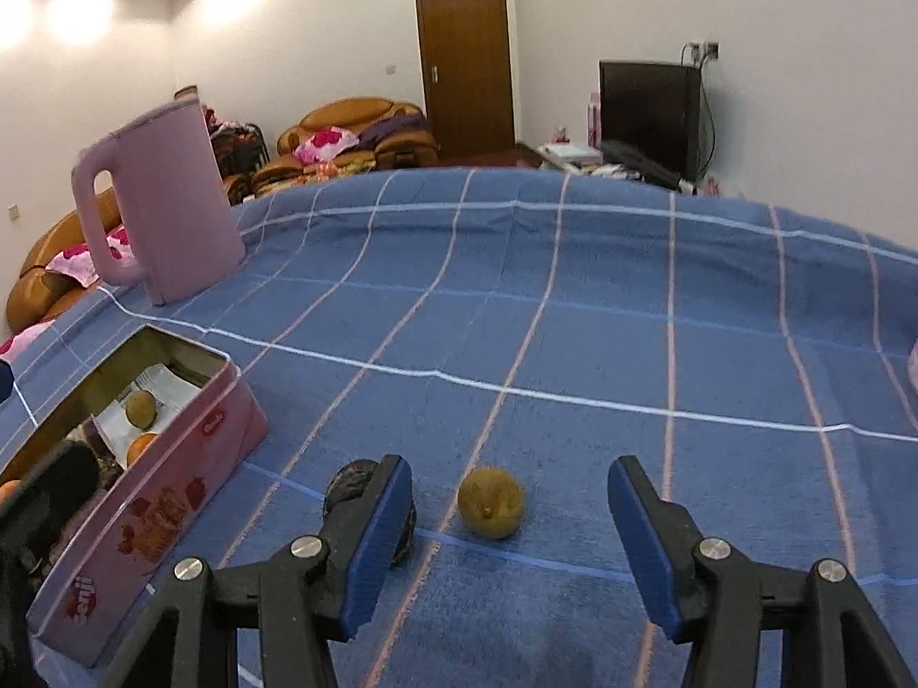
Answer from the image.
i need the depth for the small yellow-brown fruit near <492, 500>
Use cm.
around 15 centimeters
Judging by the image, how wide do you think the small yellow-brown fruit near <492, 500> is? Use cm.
around 3 centimeters
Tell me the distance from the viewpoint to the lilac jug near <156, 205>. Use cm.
around 31 centimeters
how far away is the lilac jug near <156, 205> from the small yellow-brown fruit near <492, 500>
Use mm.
around 444 millimeters
